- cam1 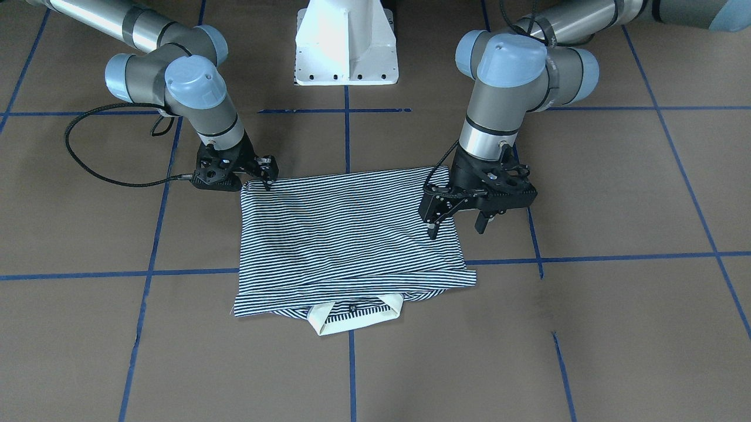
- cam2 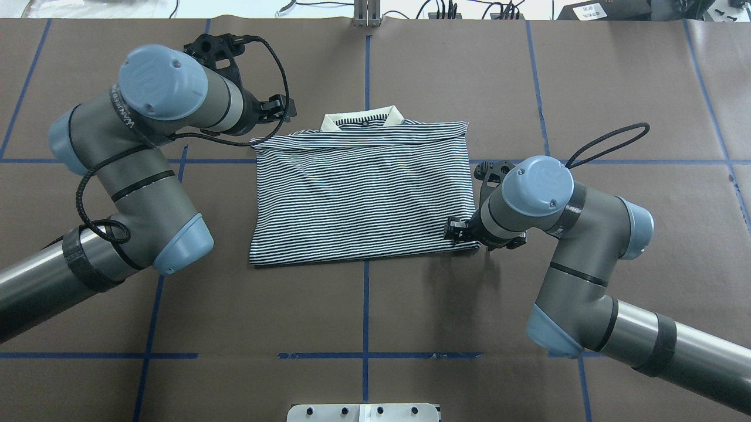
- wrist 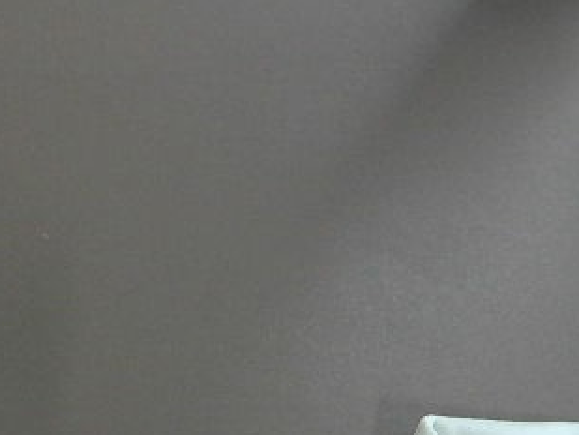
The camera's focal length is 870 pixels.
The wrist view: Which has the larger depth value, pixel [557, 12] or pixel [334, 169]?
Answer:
pixel [557, 12]
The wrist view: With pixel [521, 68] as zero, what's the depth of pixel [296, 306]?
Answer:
about -90 mm
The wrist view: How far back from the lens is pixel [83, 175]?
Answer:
about 347 mm
